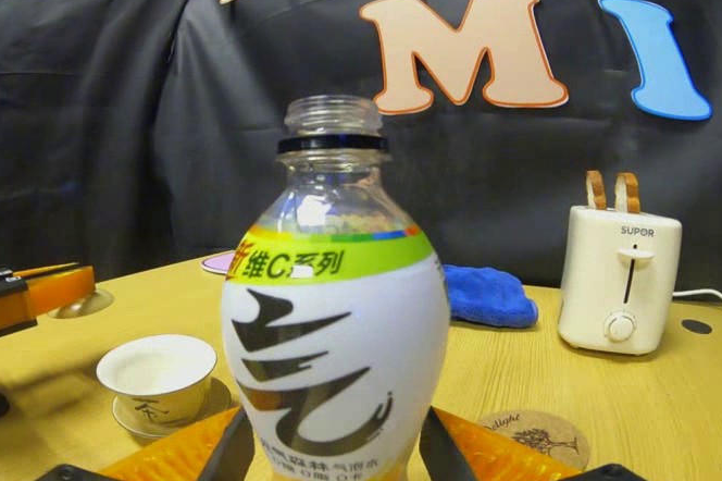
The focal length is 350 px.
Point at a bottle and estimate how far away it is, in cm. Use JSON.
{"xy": [336, 305], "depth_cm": 7.6}
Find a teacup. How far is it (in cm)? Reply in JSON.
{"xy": [157, 370], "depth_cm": 22.2}
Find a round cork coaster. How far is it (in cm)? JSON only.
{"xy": [539, 430], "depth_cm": 20.7}
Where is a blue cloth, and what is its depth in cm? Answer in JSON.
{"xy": [490, 301], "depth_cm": 41.8}
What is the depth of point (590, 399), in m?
0.236
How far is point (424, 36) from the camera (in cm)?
56.8
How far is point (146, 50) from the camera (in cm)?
79.5
